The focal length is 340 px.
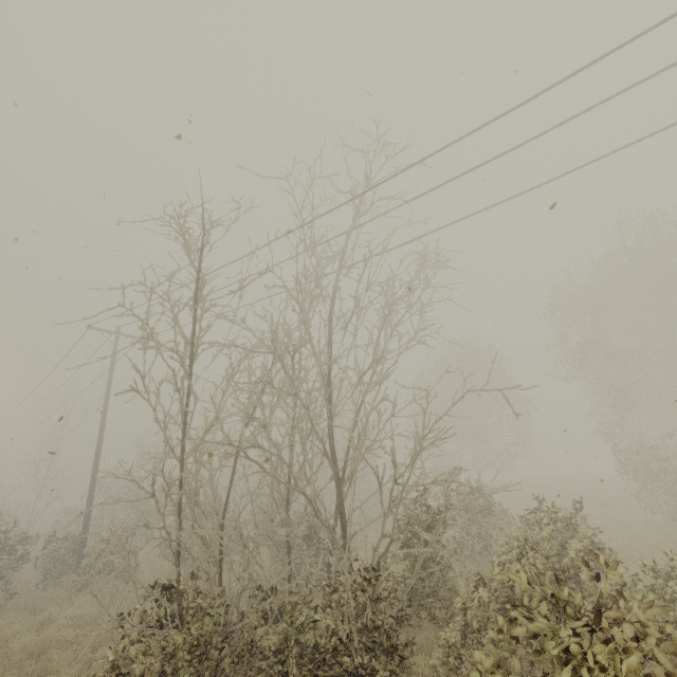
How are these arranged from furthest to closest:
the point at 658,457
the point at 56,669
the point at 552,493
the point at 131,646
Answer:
the point at 552,493 > the point at 658,457 > the point at 56,669 > the point at 131,646

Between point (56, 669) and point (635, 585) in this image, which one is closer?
point (635, 585)

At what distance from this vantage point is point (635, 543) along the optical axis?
13000mm

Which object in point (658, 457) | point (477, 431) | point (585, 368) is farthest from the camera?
point (477, 431)

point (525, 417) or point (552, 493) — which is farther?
point (525, 417)

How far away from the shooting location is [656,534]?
45.3 ft

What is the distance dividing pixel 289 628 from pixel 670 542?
16034 millimetres

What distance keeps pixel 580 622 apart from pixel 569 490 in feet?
101

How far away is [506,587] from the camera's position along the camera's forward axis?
6387 millimetres

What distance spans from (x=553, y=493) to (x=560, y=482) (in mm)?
6165

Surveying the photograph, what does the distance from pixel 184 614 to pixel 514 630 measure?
5.92m

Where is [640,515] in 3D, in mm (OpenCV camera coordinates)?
(16282, 9553, 18250)

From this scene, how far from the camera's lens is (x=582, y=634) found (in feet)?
10.5

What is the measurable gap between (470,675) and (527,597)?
288 cm

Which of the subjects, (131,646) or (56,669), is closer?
(131,646)

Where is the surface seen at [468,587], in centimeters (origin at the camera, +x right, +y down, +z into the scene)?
(250, 480, 652)

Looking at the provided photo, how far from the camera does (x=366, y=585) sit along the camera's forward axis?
5930mm

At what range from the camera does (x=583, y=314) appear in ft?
80.1

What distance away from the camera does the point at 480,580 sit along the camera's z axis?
6672mm

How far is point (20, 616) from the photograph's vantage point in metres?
12.1

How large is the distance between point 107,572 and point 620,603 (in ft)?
64.8

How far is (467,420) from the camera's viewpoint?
3159 cm

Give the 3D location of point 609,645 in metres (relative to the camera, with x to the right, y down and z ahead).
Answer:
(2.30, 2.60, 2.86)
